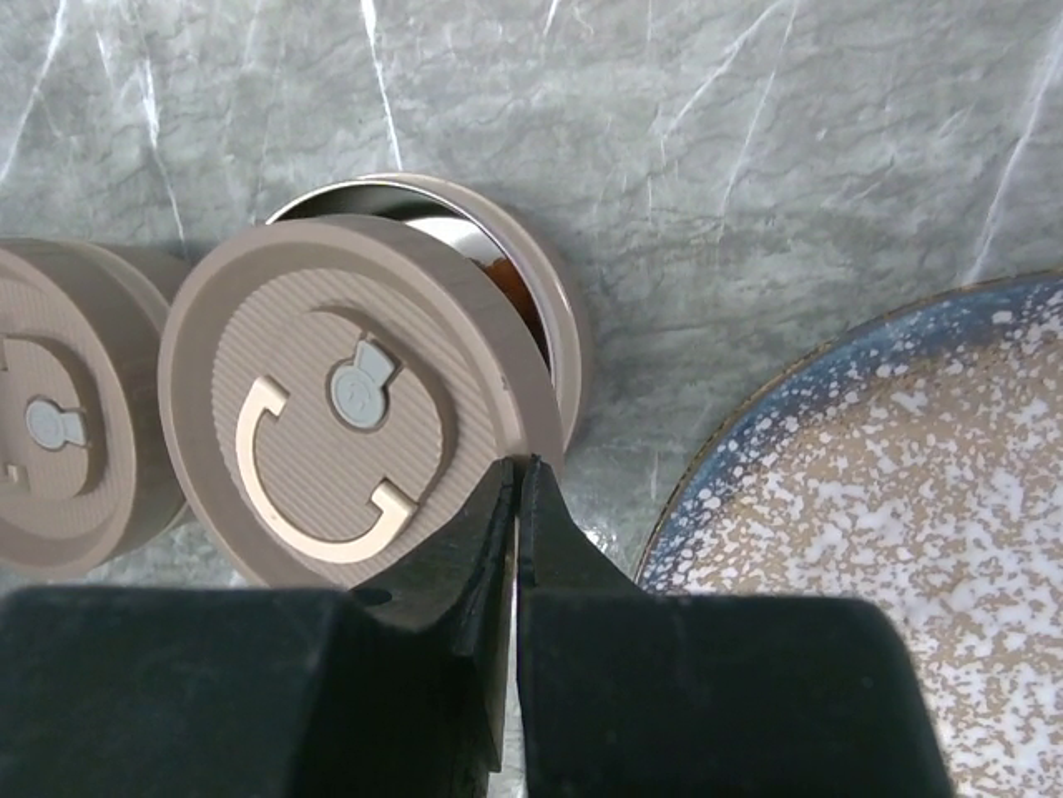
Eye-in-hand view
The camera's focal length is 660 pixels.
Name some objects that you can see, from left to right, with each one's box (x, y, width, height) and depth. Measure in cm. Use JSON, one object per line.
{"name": "metal food container", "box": [267, 173, 326, 274], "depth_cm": 19.3}
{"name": "brown speckled plate", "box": [641, 273, 422, 523], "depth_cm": 20.1}

